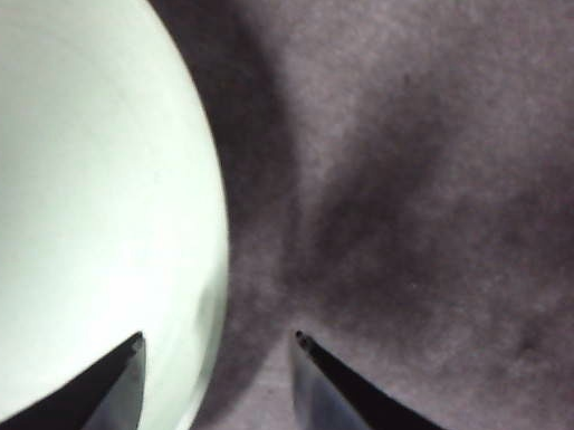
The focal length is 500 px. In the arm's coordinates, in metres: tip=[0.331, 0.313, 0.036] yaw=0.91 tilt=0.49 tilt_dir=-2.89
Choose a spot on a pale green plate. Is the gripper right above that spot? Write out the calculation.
Pale green plate: at (3, 204)
Spot straight below the gripper: (252, 327)
Error right in the picture ≈ -0.091 m
Error up in the picture ≈ 0.036 m
Picture right, in the arm's axes = (cos(yaw), sin(yaw)) = (cos(0.91), sin(0.91)) = (0.614, 0.790)
Picture up, in the arm's axes = (-sin(yaw), cos(yaw)) = (-0.790, 0.614)
Move = error right × picture right + error up × picture up = -0.091 × (0.614, 0.790) + 0.036 × (-0.790, 0.614) = (-0.084, -0.050) m
New position = tip + move = (0.331, 0.313) + (-0.084, -0.050) = (0.247, 0.263) m
Length of the move = √((-0.084)² + (-0.050)²) = 0.098 m
Lined up (within 0.02 m)? 0.098 ≥ 0.02, so no
